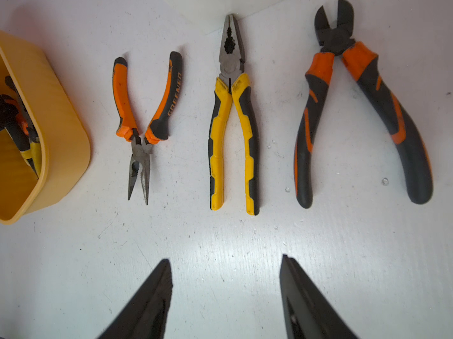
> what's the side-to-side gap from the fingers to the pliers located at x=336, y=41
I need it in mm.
82 right
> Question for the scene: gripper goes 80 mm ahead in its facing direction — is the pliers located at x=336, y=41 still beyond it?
Yes.
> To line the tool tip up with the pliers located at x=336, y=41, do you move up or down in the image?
up
